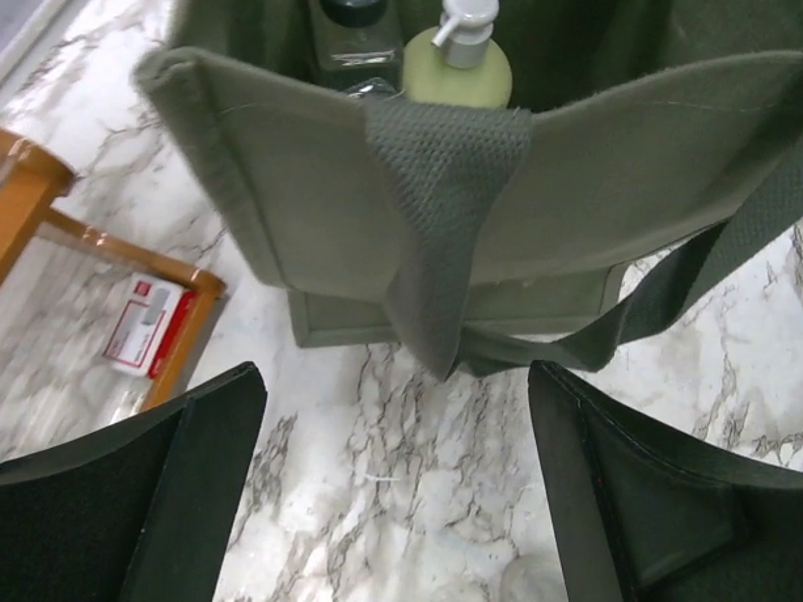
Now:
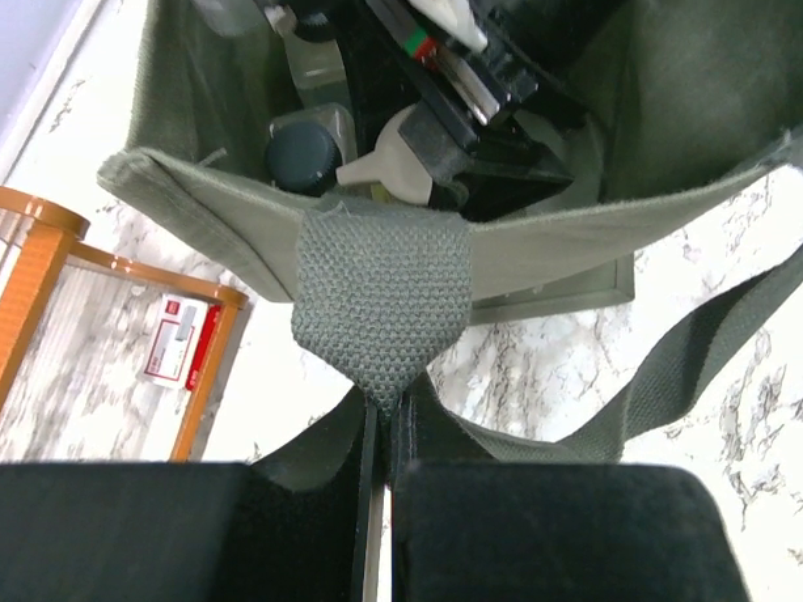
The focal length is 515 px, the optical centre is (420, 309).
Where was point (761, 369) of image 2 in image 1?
[727, 405]
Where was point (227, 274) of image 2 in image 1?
[204, 261]
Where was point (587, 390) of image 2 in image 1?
hidden
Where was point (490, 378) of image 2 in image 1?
[470, 393]
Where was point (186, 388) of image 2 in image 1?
[148, 376]
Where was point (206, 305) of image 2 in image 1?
[180, 290]
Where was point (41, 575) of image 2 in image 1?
on the gripper
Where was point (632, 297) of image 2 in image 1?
hidden
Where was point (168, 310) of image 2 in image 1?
[137, 291]
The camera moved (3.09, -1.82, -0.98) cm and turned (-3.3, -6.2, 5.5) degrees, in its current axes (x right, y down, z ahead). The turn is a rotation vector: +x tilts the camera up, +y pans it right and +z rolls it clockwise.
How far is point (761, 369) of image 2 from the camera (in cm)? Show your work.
Same point in image 1: (727, 405)
Lens distortion: small
Without the rotation = (727, 405) rotated by (3.3, 6.2, -5.5) degrees = (812, 346)
Disparity in x = 812 − 761 = 51 px
Pixels from centre = 812 − 420 = 392 px
Depth = (focal length × move right − pixels from centre × move ahead) / disparity = (515 × 3.09 − 392 × (-0.98)) / 51 = (1591.35 − (-384.16)) / 51 = 1975.51 / 51 = 38.7 cm
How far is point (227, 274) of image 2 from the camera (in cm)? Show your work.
Same point in image 1: (204, 261)
Lens distortion: small
Without the rotation = (204, 261) rotated by (3.3, 6.2, -5.5) degrees = (261, 251)
Disparity in x = 261 − 227 = 34 px
Pixels from centre = 261 − 420 = -159 px
Depth = (focal length × move right − pixels from centre × move ahead) / disparity = (515 × 3.09 − (-159) × (-0.98)) / 34 = (1591.35 − 155.82) / 34 = 1435.53 / 34 = 42.2 cm
